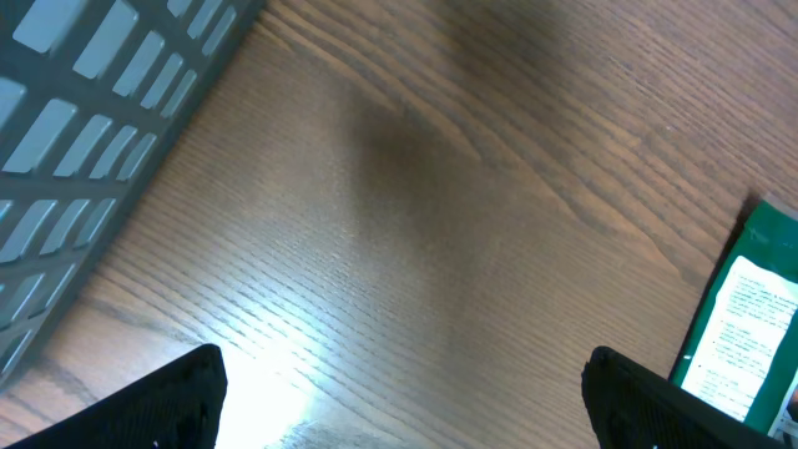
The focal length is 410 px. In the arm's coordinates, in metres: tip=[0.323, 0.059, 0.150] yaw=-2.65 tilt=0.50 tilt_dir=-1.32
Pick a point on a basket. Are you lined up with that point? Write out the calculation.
Basket: at (86, 125)
Where the gripper would land: (367, 284)
Offset right in the picture ≈ -0.104 m
Offset up in the picture ≈ 0.069 m
Picture right, in the arm's axes = (cos(yaw), sin(yaw)) = (cos(-2.65), sin(-2.65)) = (-0.882, -0.472)
Picture up, in the arm's axes = (-sin(yaw), cos(yaw)) = (0.472, -0.882)
Move = offset right × picture right + offset up × picture up = -0.104 × (-0.882, -0.472) + 0.069 × (0.472, -0.882) = (0.124, -0.012) m
New position = tip + move = (0.323, 0.059) + (0.124, -0.012) = (0.447, 0.047) m
Distance to move = √(0.124² + (-0.012)²) = 0.125 m
Lined up (within 0.02 m)? 0.125 ≥ 0.02, so no
